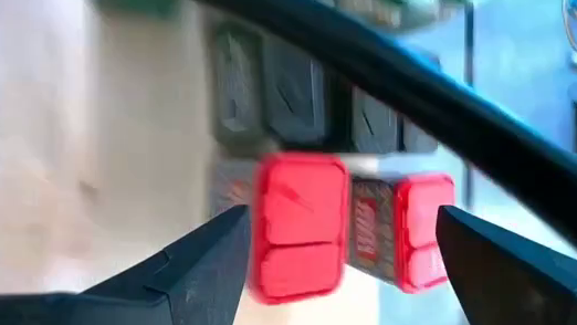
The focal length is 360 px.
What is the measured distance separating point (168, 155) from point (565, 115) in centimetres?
281.3

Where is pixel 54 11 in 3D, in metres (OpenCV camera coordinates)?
(-0.194, -0.126, 0.306)

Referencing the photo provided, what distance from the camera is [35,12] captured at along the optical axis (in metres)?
0.300

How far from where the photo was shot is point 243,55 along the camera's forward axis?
168mm

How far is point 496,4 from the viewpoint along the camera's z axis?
191.1cm

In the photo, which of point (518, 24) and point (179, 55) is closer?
point (179, 55)

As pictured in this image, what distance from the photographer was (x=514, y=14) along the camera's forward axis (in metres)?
1.994

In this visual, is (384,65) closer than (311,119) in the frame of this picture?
Yes

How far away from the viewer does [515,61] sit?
6.598ft

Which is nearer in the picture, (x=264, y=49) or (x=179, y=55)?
(x=264, y=49)

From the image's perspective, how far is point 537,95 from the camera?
2.130 metres

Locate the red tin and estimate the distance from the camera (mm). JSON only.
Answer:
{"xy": [300, 239], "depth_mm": 157}

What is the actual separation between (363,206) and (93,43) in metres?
0.272

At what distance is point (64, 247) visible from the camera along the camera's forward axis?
31.4 centimetres

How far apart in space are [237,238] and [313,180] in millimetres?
73

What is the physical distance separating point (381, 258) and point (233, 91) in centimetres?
12.4

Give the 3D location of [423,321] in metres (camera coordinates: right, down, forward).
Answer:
(0.681, 0.796, 1.758)

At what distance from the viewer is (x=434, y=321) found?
179.7 cm
